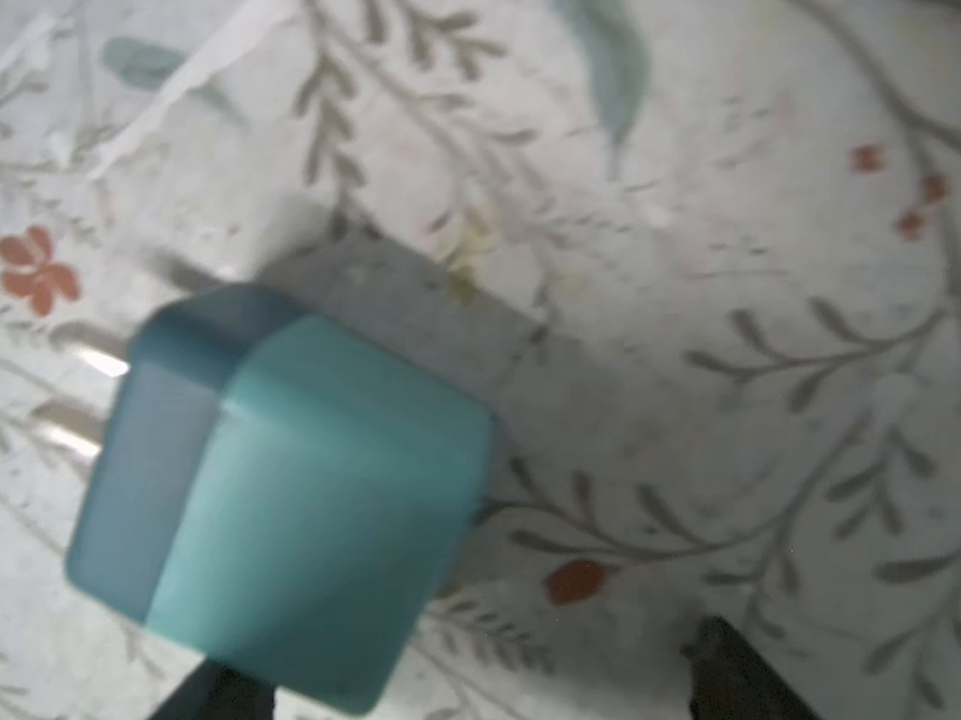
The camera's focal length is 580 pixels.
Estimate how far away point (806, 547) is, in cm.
9.2
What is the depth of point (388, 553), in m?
0.072
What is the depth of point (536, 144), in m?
0.084
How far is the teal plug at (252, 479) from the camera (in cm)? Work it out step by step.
True span ≈ 4.5 cm
Opposite edges: (110, 412), (447, 571)
Span in pixels = √((447 - 110)² + (571 - 412)²) = 373 px
Distance = focal length × true span / span in pixels = 580 × 4.5 / 373 = 7.0 cm
